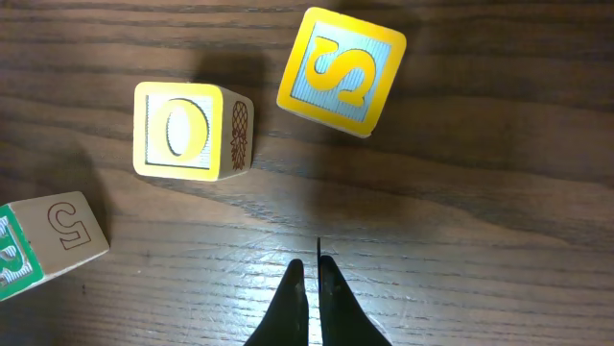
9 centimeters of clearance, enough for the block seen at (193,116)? Yep.
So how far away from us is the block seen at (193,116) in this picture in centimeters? About 9.5 centimeters.
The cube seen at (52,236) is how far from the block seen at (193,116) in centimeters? About 7.7 centimeters.
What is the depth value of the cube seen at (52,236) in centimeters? About 11.7 centimeters.
